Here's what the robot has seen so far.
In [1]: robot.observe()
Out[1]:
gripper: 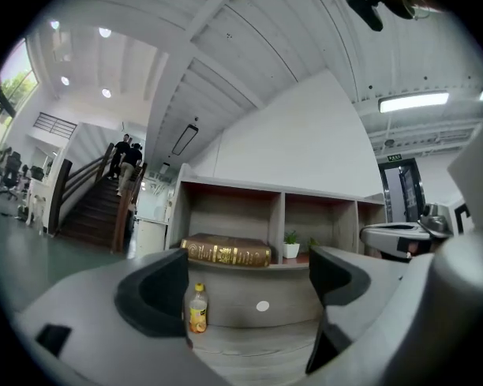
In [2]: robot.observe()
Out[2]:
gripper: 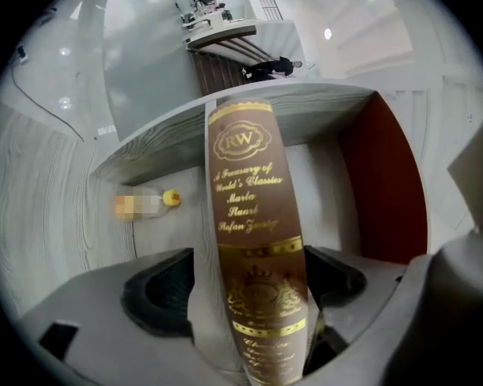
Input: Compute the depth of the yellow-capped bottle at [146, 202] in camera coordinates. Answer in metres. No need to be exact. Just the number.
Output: 0.2
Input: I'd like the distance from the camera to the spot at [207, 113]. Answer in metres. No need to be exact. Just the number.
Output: 0.1
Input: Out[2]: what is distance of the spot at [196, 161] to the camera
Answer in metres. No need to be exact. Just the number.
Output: 0.2
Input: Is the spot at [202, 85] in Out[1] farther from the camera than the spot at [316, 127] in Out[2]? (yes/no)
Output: Yes.
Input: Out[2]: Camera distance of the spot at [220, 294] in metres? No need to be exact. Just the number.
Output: 0.2
